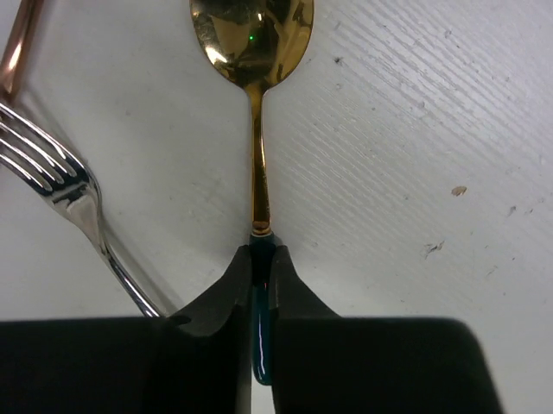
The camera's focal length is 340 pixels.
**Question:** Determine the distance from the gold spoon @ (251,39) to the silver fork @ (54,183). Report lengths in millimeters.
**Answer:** 101

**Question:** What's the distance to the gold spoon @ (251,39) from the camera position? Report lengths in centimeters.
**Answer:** 11.6

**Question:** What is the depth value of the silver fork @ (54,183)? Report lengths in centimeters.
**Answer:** 14.2

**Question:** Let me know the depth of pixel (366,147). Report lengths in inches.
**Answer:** 5.2

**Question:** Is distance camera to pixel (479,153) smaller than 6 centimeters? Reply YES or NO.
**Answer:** NO.

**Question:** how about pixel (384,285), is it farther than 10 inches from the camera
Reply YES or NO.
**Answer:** NO.

